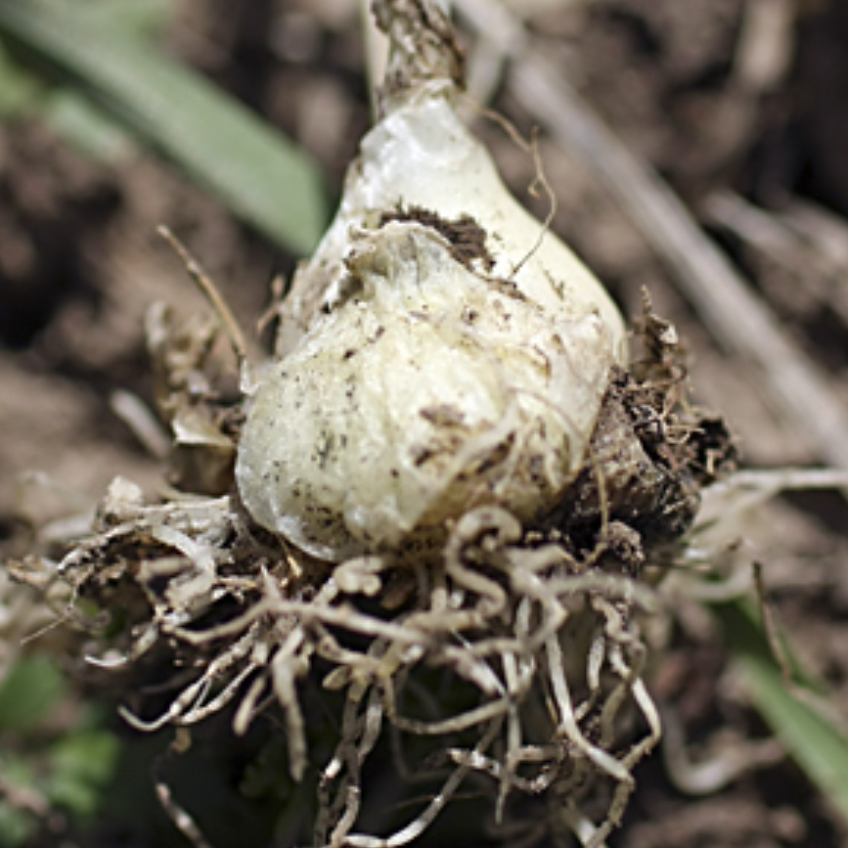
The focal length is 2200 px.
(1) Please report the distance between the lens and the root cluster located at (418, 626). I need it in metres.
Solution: About 0.118 metres.
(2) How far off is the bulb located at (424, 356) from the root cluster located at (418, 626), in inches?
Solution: About 0.6 inches.
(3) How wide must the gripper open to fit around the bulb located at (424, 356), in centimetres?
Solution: About 2.4 centimetres.
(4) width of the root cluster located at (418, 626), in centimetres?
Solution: About 3.5 centimetres.
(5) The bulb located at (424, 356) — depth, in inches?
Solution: About 4.8 inches.
